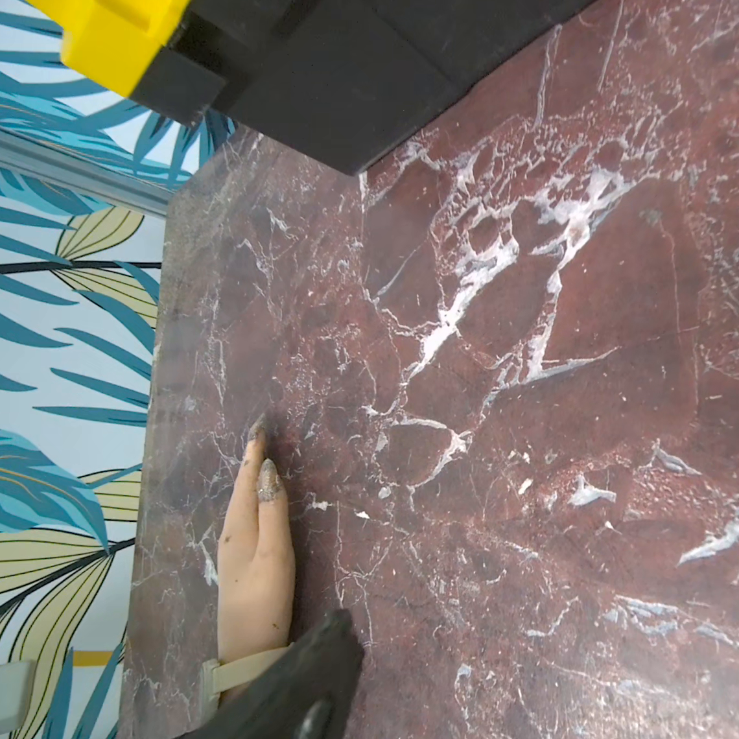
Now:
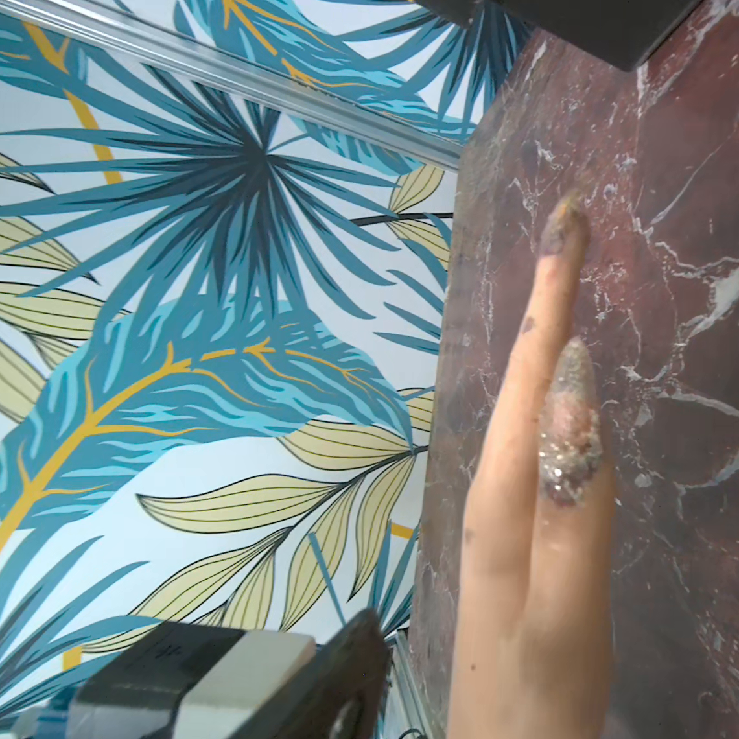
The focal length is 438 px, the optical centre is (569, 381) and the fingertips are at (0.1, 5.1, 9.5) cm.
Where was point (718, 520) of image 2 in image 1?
[436, 502]
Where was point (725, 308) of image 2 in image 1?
[430, 356]
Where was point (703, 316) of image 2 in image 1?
[417, 362]
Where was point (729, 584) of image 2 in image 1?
[446, 543]
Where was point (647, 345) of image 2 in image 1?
[380, 387]
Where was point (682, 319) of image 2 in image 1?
[404, 366]
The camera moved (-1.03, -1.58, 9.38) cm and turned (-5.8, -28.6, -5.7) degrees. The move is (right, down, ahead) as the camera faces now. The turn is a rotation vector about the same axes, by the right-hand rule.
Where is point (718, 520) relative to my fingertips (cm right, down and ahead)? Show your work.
Same point in image 1: (436, 502)
Lens distortion: small
With the camera's turn undone = (436, 502) rotated by (5.8, 28.6, 5.7) degrees = (651, 450)
Disparity in y = 450 - 520 = -70 px
Pixels from centre = 450 - 381 = 69 px
Depth = (focal length × move down - pixels from centre × move ahead) / disparity = (438 × (-1.58) - 69 × 9.38) / (-70) = (-692.04 - 647.22) / (-70) = -1339.26 / (-70) = 19.1 cm
Right of the camera ≈ 6.5 cm
Down from the camera ≈ 5.7 cm
Offset = (right, down, depth) - fingertips = (6.5, 5.7, 19.1) - (0.1, 5.1, 9.5) = (6.4, 0.6, 9.6) cm
Would closing now pinch that exact spot? no
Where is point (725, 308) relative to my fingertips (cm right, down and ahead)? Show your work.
Same point in image 1: (430, 356)
Lens distortion: small
With the camera's turn undone = (430, 356) rotated by (5.8, 28.6, 5.7) degrees = (659, 309)
Disparity in x = 659 - 725 = -66 px
Pixels from centre = 659 - 569 = 90 px
Depth = (focal length × move right - pixels from centre × move ahead) / disparity = (438 × (-1.03) - 90 × 9.38) / (-66) = (-451.14 - 844.2) / (-66) = -1295.34 / (-66) = 19.6 cm
Right of the camera ≈ 7.0 cm
Down from the camera ≈ -3.0 cm
Offset = (right, down, depth) - fingertips = (7.0, -3.0, 19.6) - (0.1, 5.1, 9.5) = (6.9, -8.1, 10.1) cm
Would closing now pinch that exact spot? no
